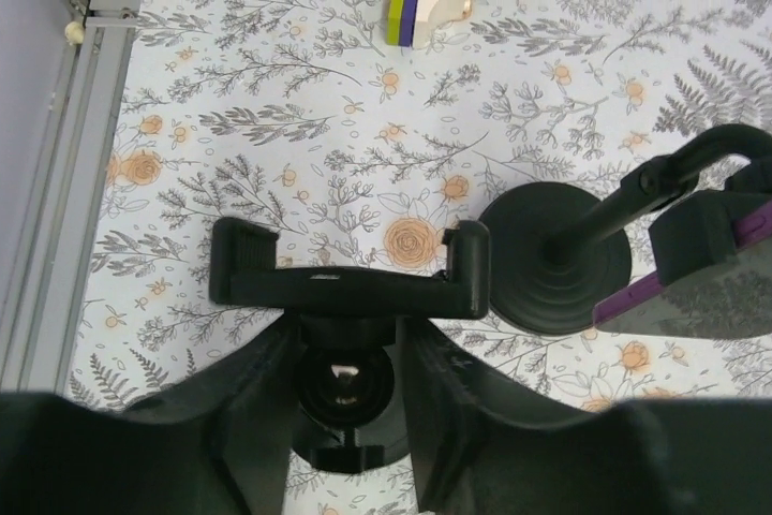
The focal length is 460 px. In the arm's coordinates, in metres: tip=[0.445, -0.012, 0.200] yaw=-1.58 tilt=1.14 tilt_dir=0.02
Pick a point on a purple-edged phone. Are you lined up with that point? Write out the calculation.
Purple-edged phone: pixel (748, 303)
Spot straight below the gripper: (348, 320)
Error right in the picture: about 0.134 m
Error up in the picture: about 0.006 m
Picture right, in the arm's axes = (cos(yaw), sin(yaw)) = (cos(-1.58), sin(-1.58)) = (-0.009, -1.000)
Picture up, in the arm's axes = (-sin(yaw), cos(yaw)) = (1.000, -0.009)
Move = error right * picture right + error up * picture up = 0.134 * (-0.009, -1.000) + 0.006 * (1.000, -0.009) = (0.005, -0.134) m
New position = tip + move = (0.445, -0.012) + (0.005, -0.134) = (0.450, -0.146) m
Distance to move = sqrt(0.005^2 + (-0.134)^2) = 0.134 m
Lined up (within 0.02 m)? 0.134 >= 0.02, so no
